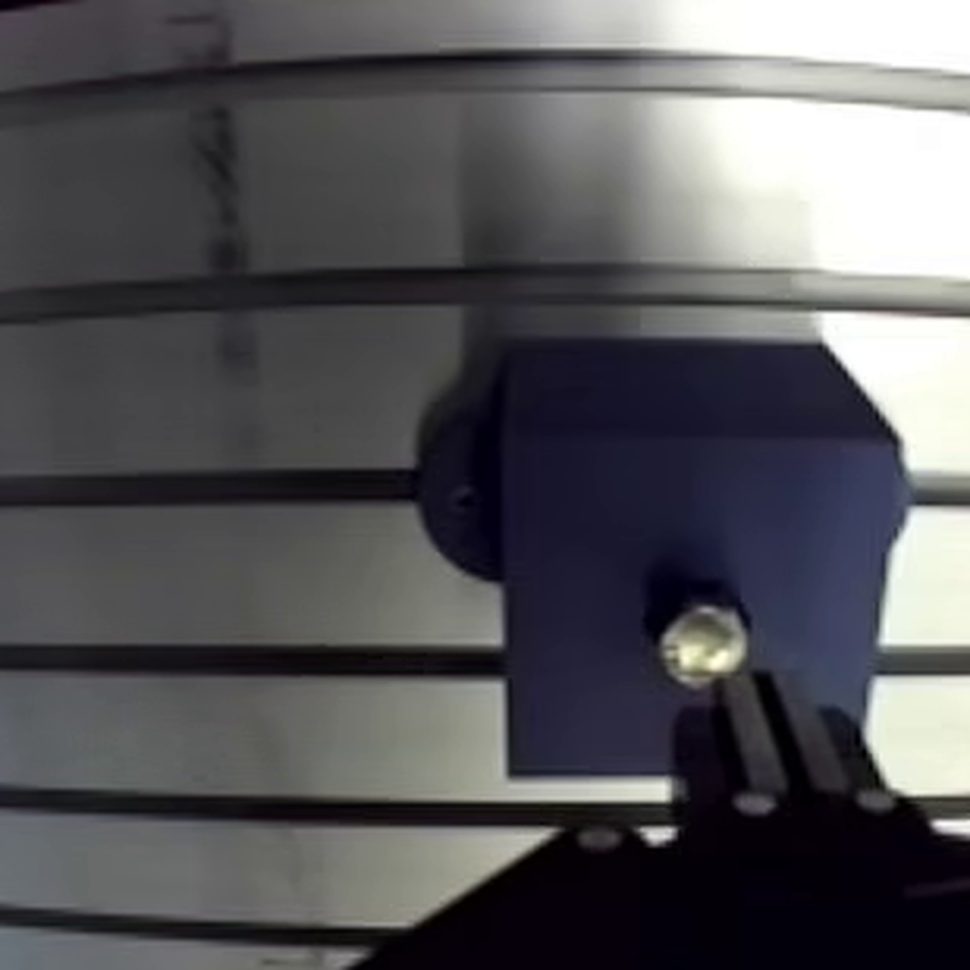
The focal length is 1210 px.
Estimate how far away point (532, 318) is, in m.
0.276
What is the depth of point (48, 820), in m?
0.345
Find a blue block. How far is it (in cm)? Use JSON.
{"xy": [604, 503], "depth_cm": 22.0}
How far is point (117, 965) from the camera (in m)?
0.372
